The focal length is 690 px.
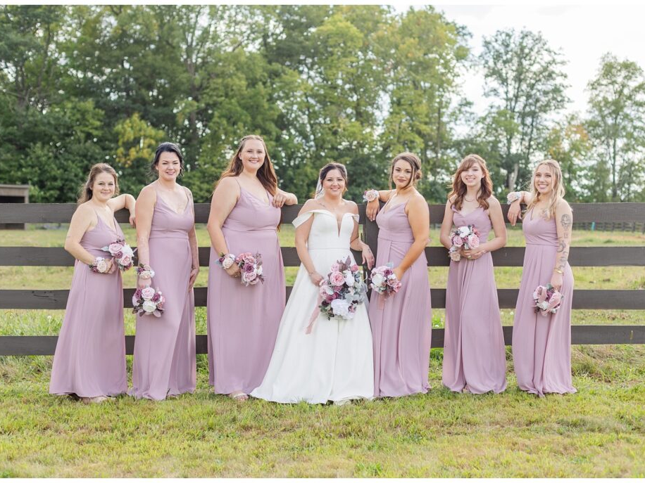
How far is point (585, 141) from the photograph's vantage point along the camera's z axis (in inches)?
1738

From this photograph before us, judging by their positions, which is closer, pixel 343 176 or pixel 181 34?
pixel 343 176

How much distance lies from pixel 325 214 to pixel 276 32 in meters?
37.1

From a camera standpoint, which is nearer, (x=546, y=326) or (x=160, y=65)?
(x=546, y=326)

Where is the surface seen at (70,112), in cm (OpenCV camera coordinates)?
(-1298, -666, 3502)

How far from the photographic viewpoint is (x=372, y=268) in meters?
6.58

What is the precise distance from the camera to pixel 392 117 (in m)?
38.2

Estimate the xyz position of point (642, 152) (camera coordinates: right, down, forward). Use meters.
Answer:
(20.51, -5.69, 44.43)

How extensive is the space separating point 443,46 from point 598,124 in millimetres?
11554

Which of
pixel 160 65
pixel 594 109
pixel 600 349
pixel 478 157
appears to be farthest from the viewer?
pixel 594 109

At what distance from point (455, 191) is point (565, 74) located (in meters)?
42.0

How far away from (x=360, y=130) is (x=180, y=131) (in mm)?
9825

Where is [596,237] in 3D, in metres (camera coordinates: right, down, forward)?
(9.76, -0.15, 24.69)

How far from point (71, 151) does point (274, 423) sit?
32.8 meters

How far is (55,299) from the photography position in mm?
6891

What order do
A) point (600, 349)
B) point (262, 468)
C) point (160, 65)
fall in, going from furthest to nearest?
1. point (160, 65)
2. point (600, 349)
3. point (262, 468)

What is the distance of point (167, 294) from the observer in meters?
6.27

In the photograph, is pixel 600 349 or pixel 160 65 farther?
pixel 160 65

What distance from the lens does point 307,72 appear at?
134 feet

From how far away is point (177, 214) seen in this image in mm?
6271

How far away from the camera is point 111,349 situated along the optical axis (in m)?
6.34

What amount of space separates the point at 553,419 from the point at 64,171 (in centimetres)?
3329

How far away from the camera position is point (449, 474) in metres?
4.45
